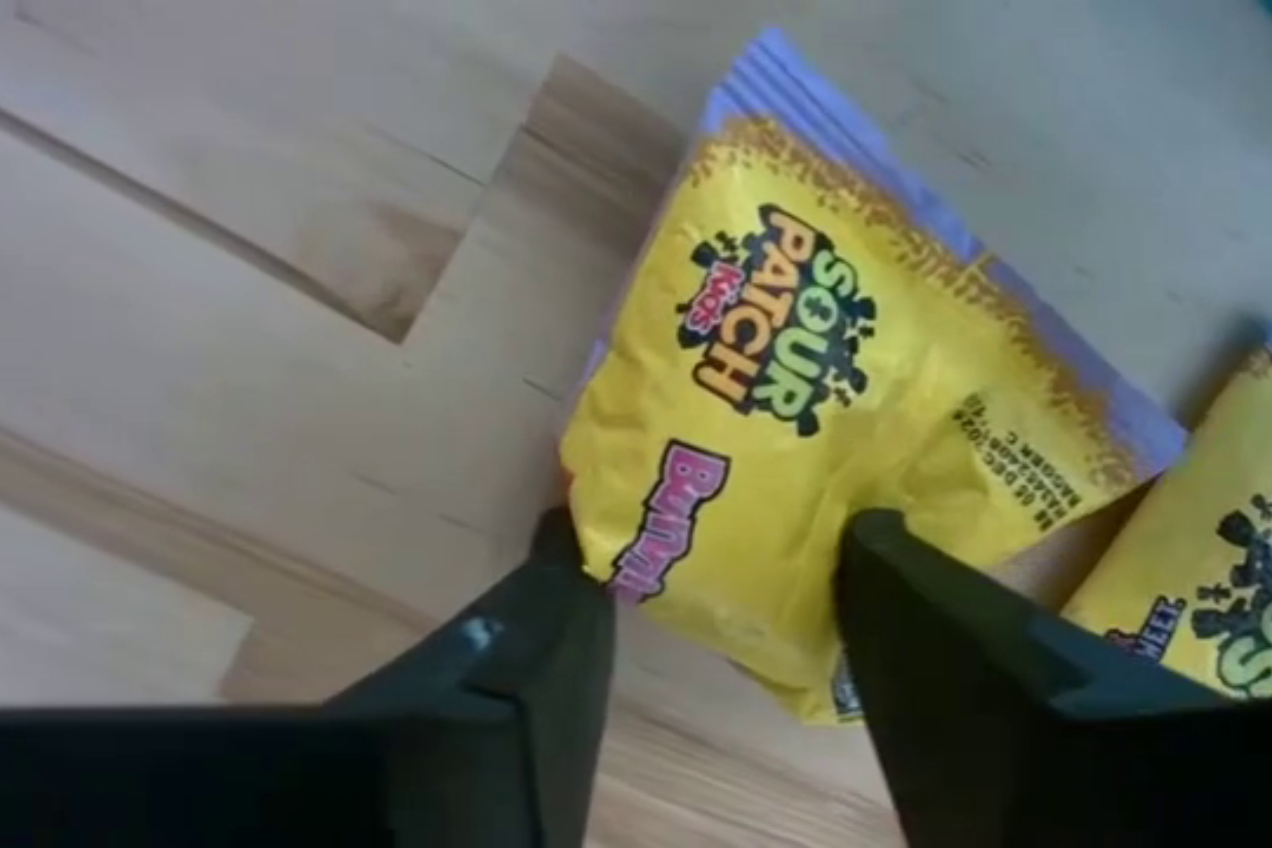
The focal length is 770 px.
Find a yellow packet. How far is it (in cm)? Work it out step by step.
Position in the image: (844, 373)
Edges: (620, 596), (973, 240)
Apparent span = √((973 − 620)² + (596 − 240)²) = 501 px
Real span ≈ 6.2 cm
Depth = focal length × real span ÷ apparent span = 770 × 6.2 ÷ 501 = 9.5 cm
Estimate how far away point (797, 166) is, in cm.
8.9
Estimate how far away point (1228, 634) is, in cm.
11.3
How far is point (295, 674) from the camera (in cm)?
11.0
